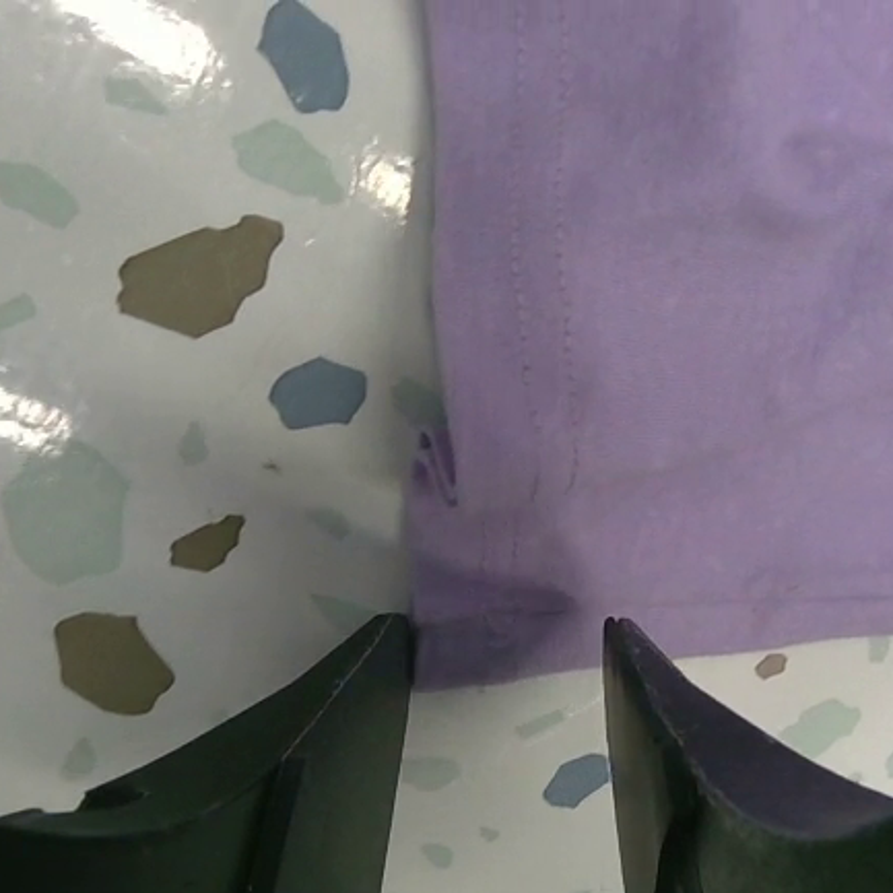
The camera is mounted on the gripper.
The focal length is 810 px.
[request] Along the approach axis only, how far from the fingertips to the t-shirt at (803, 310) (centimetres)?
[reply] 5.0
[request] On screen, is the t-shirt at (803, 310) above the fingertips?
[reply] yes
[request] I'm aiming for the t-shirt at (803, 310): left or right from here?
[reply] right
